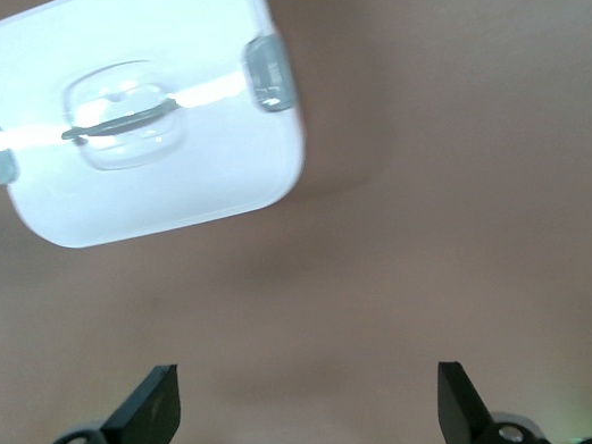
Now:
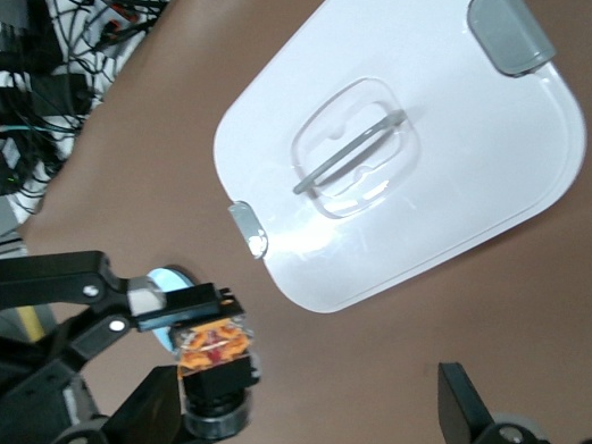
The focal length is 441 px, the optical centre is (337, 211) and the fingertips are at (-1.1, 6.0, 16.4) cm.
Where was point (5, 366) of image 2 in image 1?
out of view
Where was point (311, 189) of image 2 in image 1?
[79, 137]
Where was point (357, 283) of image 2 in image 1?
[106, 227]
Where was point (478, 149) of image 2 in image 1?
[229, 151]
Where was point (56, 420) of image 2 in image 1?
out of view
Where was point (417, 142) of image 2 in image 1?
[184, 130]
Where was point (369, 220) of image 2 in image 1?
[130, 178]
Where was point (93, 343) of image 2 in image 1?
out of view
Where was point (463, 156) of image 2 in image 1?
[217, 152]
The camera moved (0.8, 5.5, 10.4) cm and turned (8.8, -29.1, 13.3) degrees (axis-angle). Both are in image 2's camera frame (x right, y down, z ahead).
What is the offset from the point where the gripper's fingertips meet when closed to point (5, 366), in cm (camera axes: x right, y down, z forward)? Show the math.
Match in image 1: out of view, so can't triangulate
Depth by eye: about 20.6 cm
Right of the camera: about -15.7 cm
Down from the camera: about 7.3 cm
Offset = (right, down, depth) - fingertips = (-15.7, 7.3, 20.6) - (-1.1, 6.0, 16.4) = (-14.6, 1.3, 4.2) cm
Between the fingers? no
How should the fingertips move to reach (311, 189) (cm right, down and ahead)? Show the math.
Match in image 1: (79, 137)
Lens distortion: small
With the camera's turn undone = (79, 137) rotated by (-8.8, 29.1, -13.3) degrees = (326, 240)
Shift in y = 240 - 189 = 51 px
Pixels from centre = 240 - 211 = 29 px
Depth = (focal length * move down - pixels from centre * move ahead) / shift = (441 * 5.5 - 29 * 10.4) / 51 = (2425.5 - 301.6) / 51 = 2123.9 / 51 = 41.6 cm
Right of the camera = (x - centre x) * depth / focal length = (311 - 337) * 41.6 / 441 = -2.5 cm
Down from the camera = (y - centre y) * depth / focal length = (189 - 211) * 41.6 / 441 = -2.1 cm
Offset = (right, down, depth) - fingertips = (-2.5, -2.1, 41.6) - (-1.1, 6.0, 16.4) = (-1.4, -8.1, 25.2) cm
Between the fingers? no
